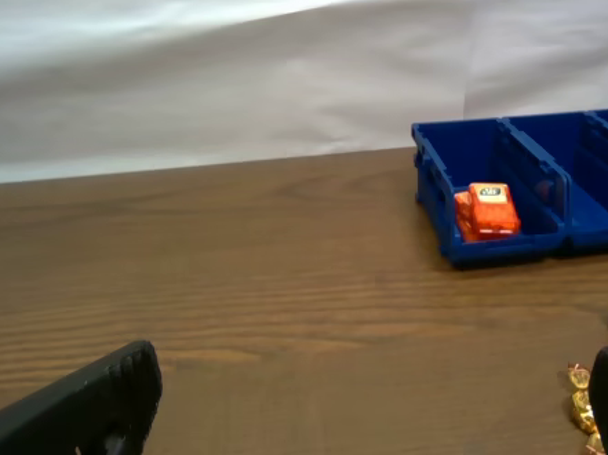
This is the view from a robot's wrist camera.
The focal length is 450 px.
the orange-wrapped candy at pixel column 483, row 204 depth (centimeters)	39.4
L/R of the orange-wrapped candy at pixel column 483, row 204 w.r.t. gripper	right
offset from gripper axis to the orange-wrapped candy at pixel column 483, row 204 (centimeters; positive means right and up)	8.5, -10.0
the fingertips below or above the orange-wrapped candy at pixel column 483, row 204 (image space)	below
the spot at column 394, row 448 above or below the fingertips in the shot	below
